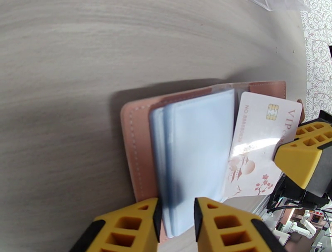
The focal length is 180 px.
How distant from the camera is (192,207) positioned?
0.104 meters

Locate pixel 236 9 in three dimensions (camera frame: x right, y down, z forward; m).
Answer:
(0.058, -0.101, 0.121)

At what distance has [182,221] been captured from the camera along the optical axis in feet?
0.327

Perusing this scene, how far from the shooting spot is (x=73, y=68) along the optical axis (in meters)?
0.058

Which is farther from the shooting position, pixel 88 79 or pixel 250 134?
pixel 250 134

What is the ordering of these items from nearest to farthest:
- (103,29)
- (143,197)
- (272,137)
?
(103,29) → (143,197) → (272,137)

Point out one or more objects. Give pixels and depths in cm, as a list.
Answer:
- white credit card [257, 141]: 11.4 cm

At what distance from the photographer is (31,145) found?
0.050 m

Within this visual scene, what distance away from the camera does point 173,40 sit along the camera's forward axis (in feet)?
0.281

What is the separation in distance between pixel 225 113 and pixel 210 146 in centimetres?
2.2

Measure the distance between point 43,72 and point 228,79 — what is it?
0.387 ft

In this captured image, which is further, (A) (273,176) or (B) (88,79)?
(A) (273,176)

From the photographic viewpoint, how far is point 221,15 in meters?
0.109

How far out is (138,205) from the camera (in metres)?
0.077

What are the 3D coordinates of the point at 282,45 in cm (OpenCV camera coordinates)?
(18.2, -12.7, 21.7)

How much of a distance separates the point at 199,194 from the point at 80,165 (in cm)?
7.5

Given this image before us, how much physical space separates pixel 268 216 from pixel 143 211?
46.5 cm

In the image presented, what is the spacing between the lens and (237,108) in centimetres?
11.1
